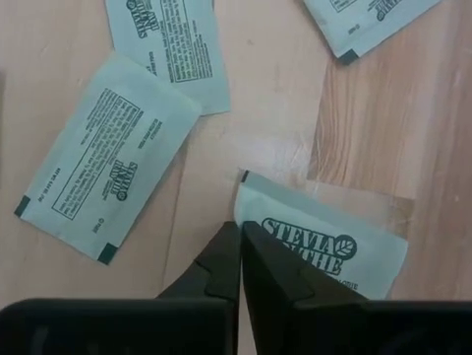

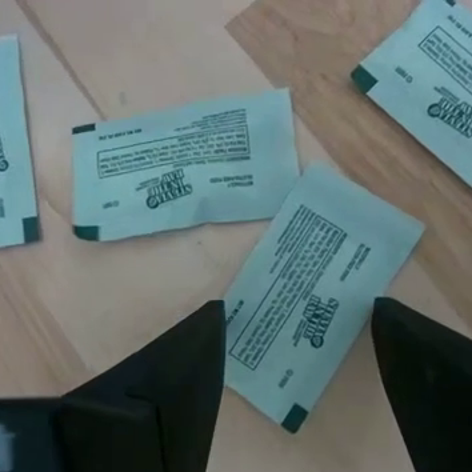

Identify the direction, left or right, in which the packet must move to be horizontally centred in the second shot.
Left
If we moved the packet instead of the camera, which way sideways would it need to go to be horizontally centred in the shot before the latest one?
Right
